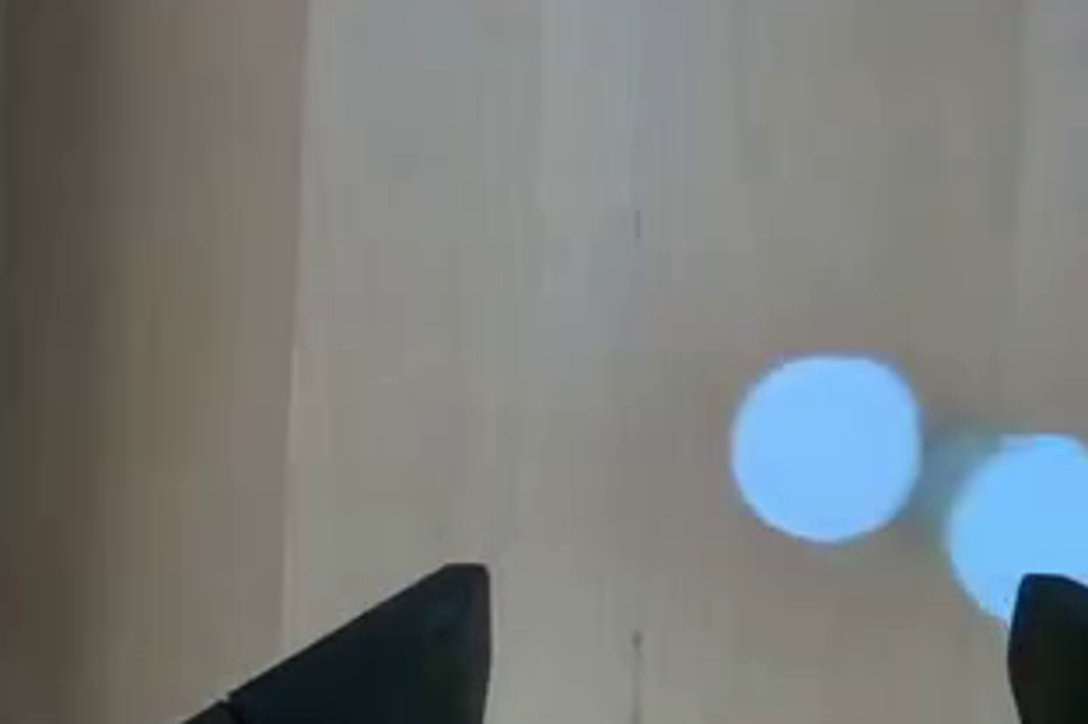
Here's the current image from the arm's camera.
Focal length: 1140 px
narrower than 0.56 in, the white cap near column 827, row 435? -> no
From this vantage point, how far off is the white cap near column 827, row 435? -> 6.3 in
